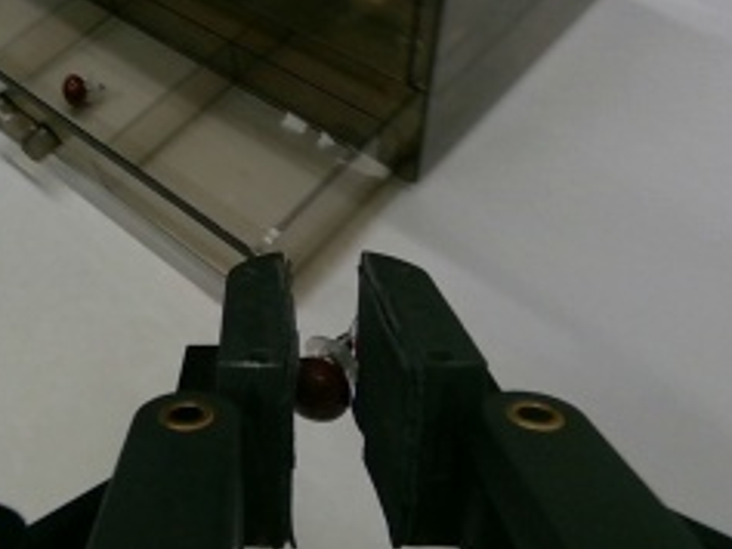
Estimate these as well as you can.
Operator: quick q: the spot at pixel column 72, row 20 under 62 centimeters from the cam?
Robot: yep
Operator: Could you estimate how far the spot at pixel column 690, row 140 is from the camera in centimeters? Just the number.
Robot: 23.9
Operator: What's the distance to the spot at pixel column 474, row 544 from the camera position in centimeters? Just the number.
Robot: 7.4
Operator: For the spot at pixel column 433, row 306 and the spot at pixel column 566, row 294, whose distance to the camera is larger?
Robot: spot at pixel column 566, row 294
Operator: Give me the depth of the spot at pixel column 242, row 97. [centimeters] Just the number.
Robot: 24.4
